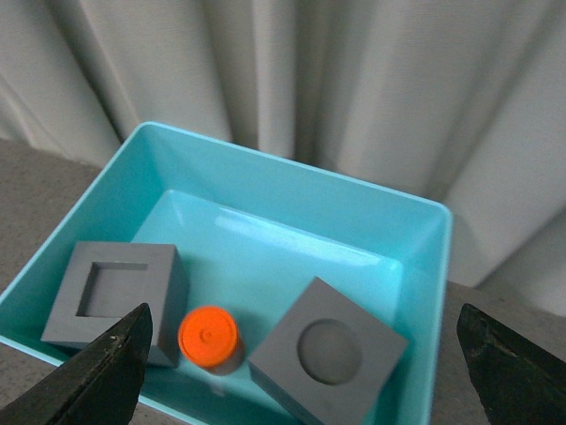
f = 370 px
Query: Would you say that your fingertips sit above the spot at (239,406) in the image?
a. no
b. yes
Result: b
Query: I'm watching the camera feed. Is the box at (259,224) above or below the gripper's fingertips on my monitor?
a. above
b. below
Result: a
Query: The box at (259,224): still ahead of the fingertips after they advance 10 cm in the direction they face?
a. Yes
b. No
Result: a
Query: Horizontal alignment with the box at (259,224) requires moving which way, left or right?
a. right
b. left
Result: b
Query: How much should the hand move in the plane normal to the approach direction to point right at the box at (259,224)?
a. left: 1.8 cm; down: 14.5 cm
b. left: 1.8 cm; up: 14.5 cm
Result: a
